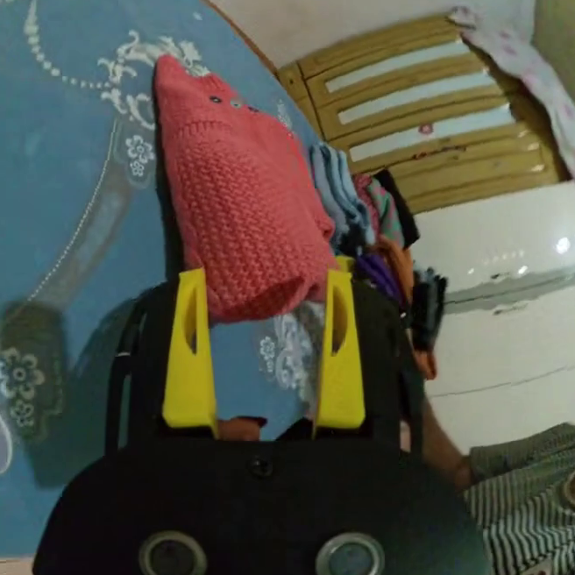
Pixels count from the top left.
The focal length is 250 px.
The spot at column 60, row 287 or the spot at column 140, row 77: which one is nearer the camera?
It's the spot at column 60, row 287.
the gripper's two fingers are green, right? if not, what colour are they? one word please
yellow
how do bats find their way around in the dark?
many bats use echolocation, making high-pitched calls and listening for the echoes.
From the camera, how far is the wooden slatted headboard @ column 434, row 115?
Roughly 1.880 m.
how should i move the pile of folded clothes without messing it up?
slide your support underneath the whole pile and lift it slowly, keeping it level so the clothes don't slip off.
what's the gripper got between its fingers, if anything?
a coral-red knitted garment
